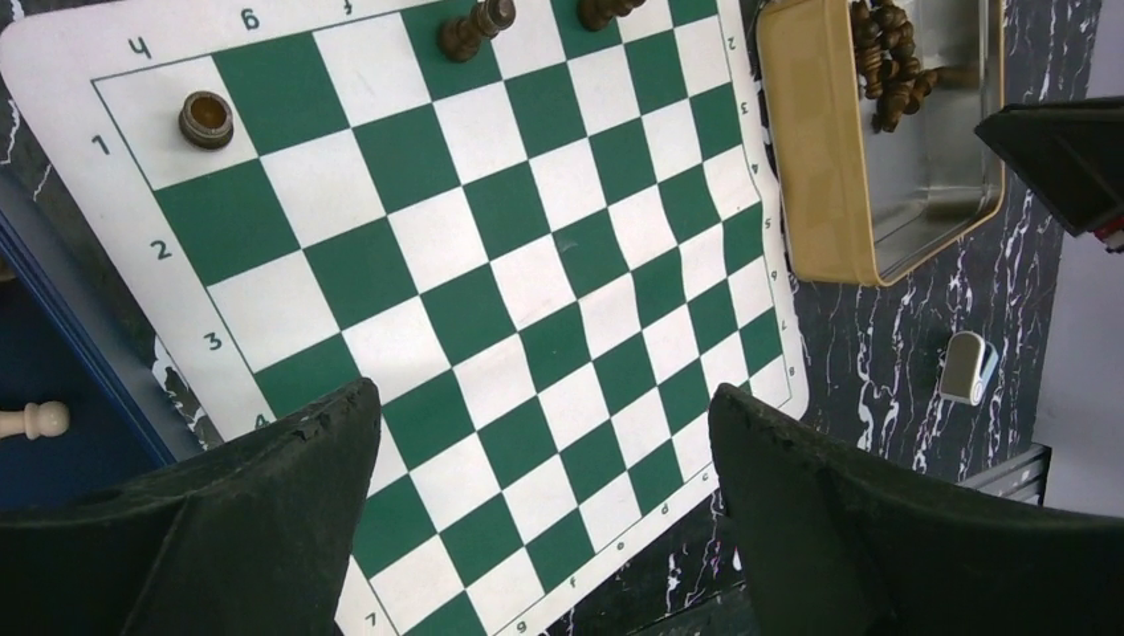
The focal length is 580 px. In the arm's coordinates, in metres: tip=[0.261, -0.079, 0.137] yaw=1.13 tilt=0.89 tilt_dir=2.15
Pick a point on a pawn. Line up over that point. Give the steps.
Pawn: pixel (33, 422)
Where the gripper would land: (394, 329)
Gap right in the image ~ -0.122 m
Gap up in the image ~ -0.019 m
Image right, in the arm's axes = (cos(yaw), sin(yaw)) = (cos(1.13), sin(1.13)) = (0.427, 0.904)
Image up, in the arm's axes = (-sin(yaw), cos(yaw)) = (-0.904, 0.427)
Move = gap right * image right + gap up * image up = -0.122 * (0.427, 0.904) + (-0.019) * (-0.904, 0.427) = (-0.035, -0.118) m
Goal = tip + move = (0.261, -0.079) + (-0.035, -0.118) = (0.226, -0.197) m
Distance to move = sqrt((-0.035)**2 + (-0.118)**2) = 0.123 m
Already lined up (within 0.02 m)? 0.123 >= 0.02, so no
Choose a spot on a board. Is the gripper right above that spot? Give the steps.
Board: pixel (530, 292)
Where the gripper would land: (394, 329)
Gap right in the image ~ 0.068 m
Gap up in the image ~ 0.013 m
Image right, in the arm's axes = (cos(yaw), sin(yaw)) = (cos(1.13), sin(1.13)) = (0.427, 0.904)
Image up, in the arm's axes = (-sin(yaw), cos(yaw)) = (-0.904, 0.427)
Move = gap right * image right + gap up * image up = 0.068 * (0.427, 0.904) + 0.013 * (-0.904, 0.427) = (0.017, 0.067) m
Goal = tip + move = (0.261, -0.079) + (0.017, 0.067) = (0.278, -0.012) m
Distance to move = sqrt(0.017**2 + 0.067**2) = 0.069 m
Lined up (within 0.02 m)? 0.069 >= 0.02, so no
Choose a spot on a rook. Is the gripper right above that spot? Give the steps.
Rook: pixel (206, 119)
Where the gripper would land: (394, 329)
Gap right in the image ~ -0.067 m
Gap up in the image ~ 0.077 m
Image right, in the arm's axes = (cos(yaw), sin(yaw)) = (cos(1.13), sin(1.13)) = (0.427, 0.904)
Image up, in the arm's axes = (-sin(yaw), cos(yaw)) = (-0.904, 0.427)
Move = gap right * image right + gap up * image up = -0.067 * (0.427, 0.904) + 0.077 * (-0.904, 0.427) = (-0.098, -0.028) m
Goal = tip + move = (0.261, -0.079) + (-0.098, -0.028) = (0.163, -0.107) m
Distance to move = sqrt((-0.098)**2 + (-0.028)**2) = 0.102 m
Lined up (within 0.02 m)? 0.102 >= 0.02, so no
